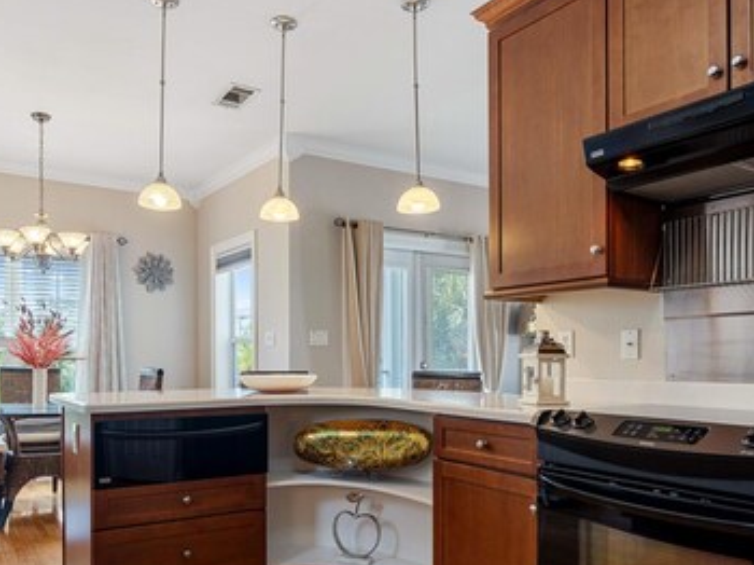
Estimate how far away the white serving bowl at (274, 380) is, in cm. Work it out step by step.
Opposite edges: (239, 381), (316, 381)
Actual size: about 37.0 cm
Size in pixels = 316 - 239 = 77 px
Focal length: about 670 px
Distance from the camera = focal length * actual size / size in pixels = 670 * 37.0 / 77 = 321.9 cm
